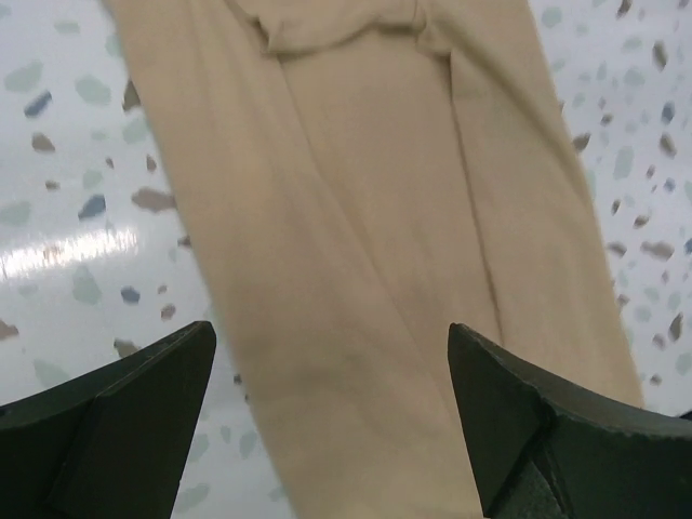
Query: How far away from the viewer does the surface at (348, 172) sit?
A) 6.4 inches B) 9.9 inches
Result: B)
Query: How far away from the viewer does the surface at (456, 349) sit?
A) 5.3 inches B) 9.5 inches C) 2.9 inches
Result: A)
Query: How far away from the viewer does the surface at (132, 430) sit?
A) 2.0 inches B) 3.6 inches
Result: B)
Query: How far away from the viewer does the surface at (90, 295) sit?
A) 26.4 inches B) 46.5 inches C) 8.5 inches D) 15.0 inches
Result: C)
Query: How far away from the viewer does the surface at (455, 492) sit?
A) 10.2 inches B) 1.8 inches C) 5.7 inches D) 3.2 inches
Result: A)
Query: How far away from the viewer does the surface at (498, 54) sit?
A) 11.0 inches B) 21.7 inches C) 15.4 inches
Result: A)
